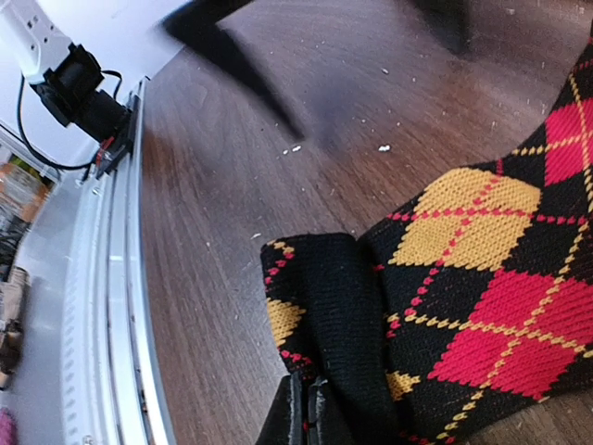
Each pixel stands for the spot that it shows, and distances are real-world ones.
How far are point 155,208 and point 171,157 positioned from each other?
2.07 inches

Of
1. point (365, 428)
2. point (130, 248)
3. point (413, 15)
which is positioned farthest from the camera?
point (130, 248)

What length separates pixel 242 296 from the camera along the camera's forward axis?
13.5 cm

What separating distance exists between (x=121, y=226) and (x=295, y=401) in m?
0.227

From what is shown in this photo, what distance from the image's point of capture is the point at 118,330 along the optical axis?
17.3cm

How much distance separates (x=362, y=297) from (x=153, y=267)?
0.145 metres

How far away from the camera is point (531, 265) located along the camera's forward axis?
7.3cm

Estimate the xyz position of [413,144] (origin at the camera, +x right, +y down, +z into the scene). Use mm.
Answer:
(48, -33, 127)

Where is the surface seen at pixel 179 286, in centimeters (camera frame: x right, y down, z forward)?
(-6.7, 3.6, 16.2)

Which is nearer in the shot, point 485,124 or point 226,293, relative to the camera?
point 485,124

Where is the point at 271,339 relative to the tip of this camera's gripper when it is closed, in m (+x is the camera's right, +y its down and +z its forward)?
(-0.013, -0.008, 0.025)

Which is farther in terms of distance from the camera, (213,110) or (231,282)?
(213,110)

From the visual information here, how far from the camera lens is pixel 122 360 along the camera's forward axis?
0.157 meters

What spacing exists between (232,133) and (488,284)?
0.611 ft

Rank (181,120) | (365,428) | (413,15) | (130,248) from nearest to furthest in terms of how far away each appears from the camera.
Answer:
(365,428), (413,15), (130,248), (181,120)

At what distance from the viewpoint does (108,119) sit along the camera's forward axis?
0.359 meters

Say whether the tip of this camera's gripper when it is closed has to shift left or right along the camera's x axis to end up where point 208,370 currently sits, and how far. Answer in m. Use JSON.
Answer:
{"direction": "left", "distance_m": 0.043}

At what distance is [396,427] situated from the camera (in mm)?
74

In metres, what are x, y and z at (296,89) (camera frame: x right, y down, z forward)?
(-0.003, -0.087, 0.197)

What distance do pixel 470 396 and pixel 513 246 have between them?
0.148 ft

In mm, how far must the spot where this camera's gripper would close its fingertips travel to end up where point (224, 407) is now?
44

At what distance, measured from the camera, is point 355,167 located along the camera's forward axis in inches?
5.42

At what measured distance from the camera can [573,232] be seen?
70 millimetres

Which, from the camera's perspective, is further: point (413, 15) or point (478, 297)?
point (413, 15)

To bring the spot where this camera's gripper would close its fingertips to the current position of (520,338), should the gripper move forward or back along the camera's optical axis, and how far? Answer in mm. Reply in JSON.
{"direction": "back", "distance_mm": 25}

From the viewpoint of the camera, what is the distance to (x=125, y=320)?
0.174 meters

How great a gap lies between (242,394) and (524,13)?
0.822ft
